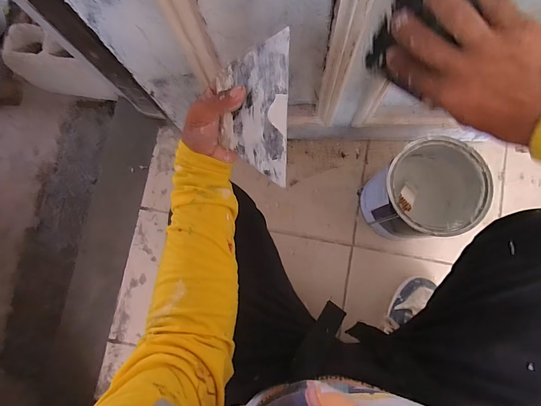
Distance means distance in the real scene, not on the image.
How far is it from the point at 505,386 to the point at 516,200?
1.776 ft

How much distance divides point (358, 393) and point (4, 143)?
1.42 m

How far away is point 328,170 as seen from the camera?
756 mm

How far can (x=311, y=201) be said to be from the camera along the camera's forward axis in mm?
745

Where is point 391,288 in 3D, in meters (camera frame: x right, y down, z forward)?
(0.261, 0.184, 0.685)

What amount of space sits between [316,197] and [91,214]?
549mm

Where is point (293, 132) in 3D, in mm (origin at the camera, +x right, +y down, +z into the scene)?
(53, -158, 710)

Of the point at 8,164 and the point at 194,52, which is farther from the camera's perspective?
the point at 8,164

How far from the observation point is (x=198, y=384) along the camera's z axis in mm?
281

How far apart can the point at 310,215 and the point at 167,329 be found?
1.540 ft

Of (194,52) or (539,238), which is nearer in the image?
(539,238)

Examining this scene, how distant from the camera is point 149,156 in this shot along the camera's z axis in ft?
2.69

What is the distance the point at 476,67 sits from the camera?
0.24m

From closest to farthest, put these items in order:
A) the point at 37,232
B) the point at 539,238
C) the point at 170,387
the point at 170,387 < the point at 539,238 < the point at 37,232

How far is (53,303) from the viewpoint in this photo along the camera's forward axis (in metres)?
0.99

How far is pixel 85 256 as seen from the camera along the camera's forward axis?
0.76 m

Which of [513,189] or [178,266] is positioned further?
[513,189]

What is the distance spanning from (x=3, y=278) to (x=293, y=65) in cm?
117.9

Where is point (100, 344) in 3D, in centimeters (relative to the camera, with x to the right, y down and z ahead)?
(-38.4, 32.0, 72.0)

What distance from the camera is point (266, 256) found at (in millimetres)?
462

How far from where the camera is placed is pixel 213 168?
391 mm

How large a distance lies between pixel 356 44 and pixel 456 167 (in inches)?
15.07

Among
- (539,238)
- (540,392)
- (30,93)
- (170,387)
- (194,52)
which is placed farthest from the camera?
(30,93)
